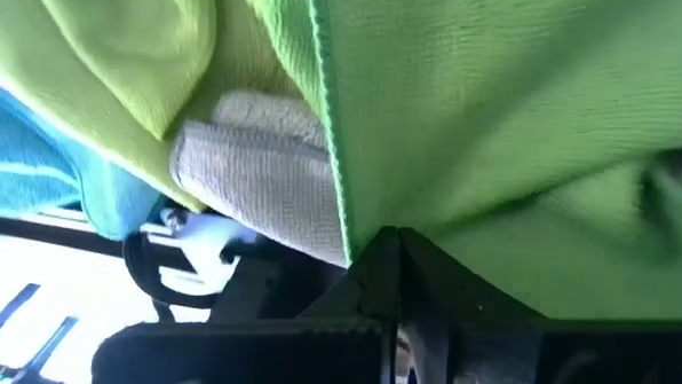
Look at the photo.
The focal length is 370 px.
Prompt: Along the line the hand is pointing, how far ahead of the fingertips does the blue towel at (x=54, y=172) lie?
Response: 96 millimetres

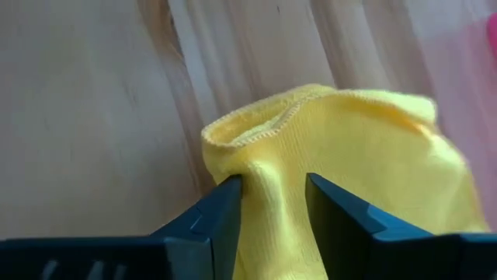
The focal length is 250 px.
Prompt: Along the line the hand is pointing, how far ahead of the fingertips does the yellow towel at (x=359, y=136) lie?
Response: 28 millimetres

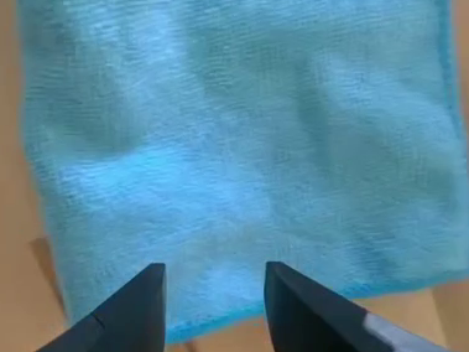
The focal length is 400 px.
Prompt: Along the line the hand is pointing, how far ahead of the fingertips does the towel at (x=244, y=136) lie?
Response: 43 millimetres

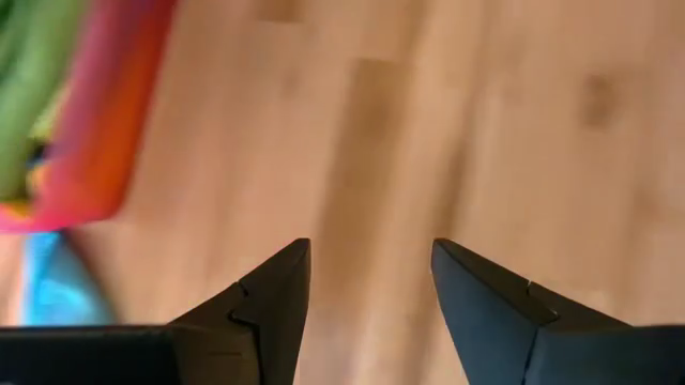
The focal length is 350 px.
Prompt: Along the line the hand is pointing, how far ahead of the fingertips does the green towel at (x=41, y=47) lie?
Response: 113 millimetres

